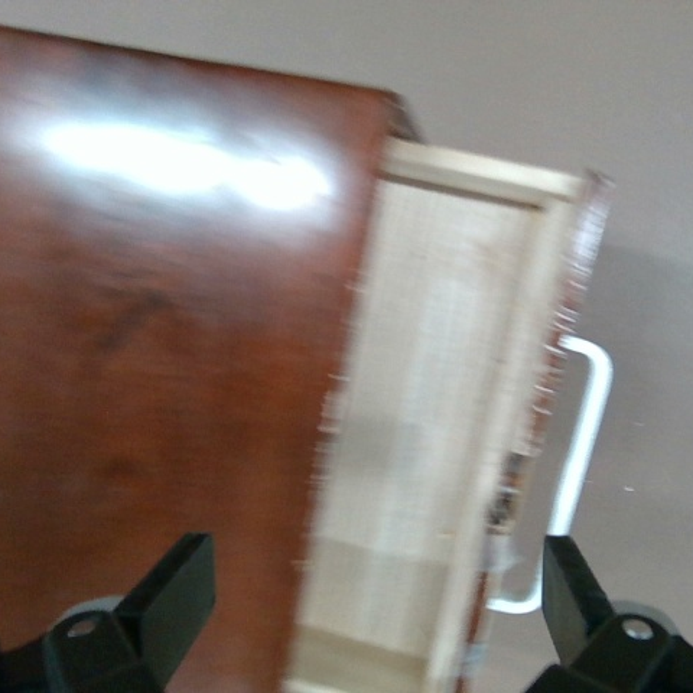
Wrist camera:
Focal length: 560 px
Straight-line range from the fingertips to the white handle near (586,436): 33.3cm.
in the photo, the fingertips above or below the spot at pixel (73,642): Above.
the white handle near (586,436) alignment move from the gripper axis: 15.3cm to the right and 3.3cm down.
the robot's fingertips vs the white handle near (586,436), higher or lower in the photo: Lower.
